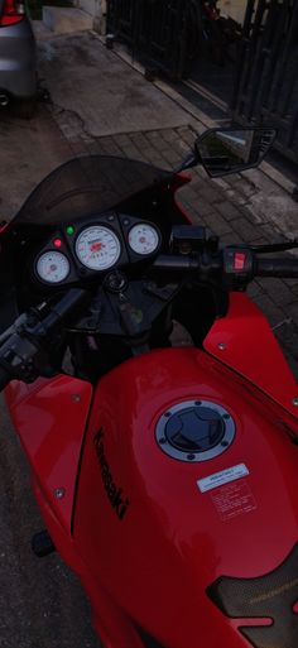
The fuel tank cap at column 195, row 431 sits 130 cm from the camera.
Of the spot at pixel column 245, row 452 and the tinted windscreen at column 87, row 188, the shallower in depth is the spot at pixel column 245, row 452.
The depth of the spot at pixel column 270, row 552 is 119 cm.
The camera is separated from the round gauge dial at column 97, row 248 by 147 cm.
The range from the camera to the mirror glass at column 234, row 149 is 160 cm.
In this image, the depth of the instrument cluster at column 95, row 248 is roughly 147 cm.
